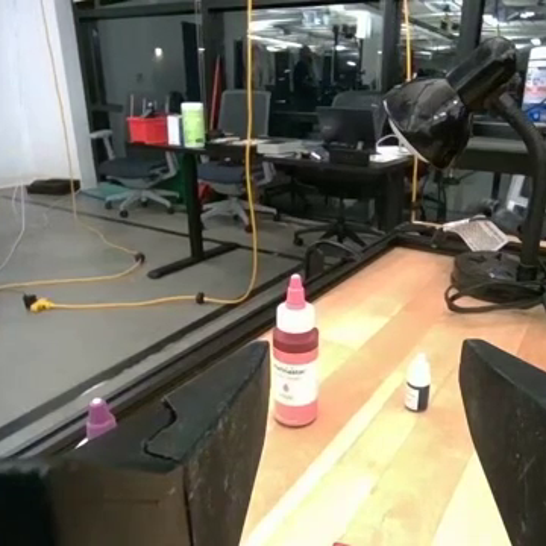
the pink bottle near x=296, y=332 L-R distance from jaws	0.032 m left
the white cap near x=417, y=376 L-R distance from jaws	0.063 m right
the white cap near x=417, y=376 vert. offset from the gripper's centerline, wrist cam	0.155 m down
the white cap near x=417, y=376 along-axis distance ahead of gripper	0.249 m
remaining fingertip advance to the pink bottle near x=296, y=332	0.223 m
